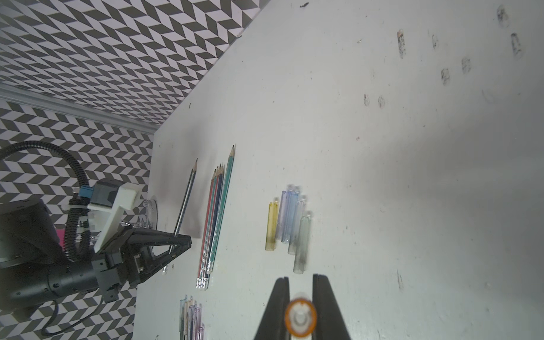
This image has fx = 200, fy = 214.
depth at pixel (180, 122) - 540 millimetres.
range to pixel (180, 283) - 387 millimetres.
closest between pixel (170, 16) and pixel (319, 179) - Pixel (319, 179).
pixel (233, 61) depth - 358 millimetres.
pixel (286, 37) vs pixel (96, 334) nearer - Pixel (286, 37).
